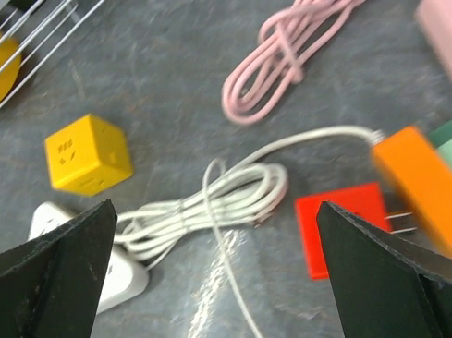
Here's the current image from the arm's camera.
### Give me the signed offset of the white power strip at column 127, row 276 from the camera along each of the axes x right, y down, z forward, in cm.
(-8.6, 10.5, 32.8)

